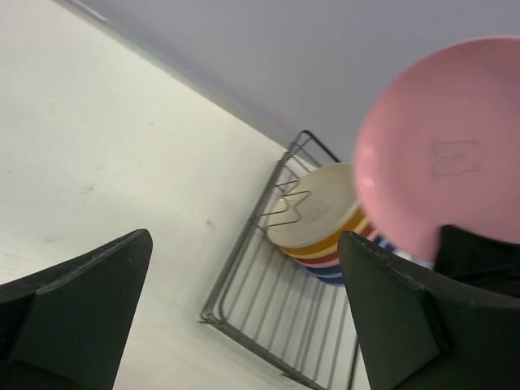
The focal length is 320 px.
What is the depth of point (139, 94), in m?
0.57
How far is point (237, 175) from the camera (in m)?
0.64
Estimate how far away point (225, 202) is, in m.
0.59
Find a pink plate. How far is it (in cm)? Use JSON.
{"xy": [437, 153], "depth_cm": 28.8}
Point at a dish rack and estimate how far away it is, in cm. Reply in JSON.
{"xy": [291, 318], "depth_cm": 58.5}
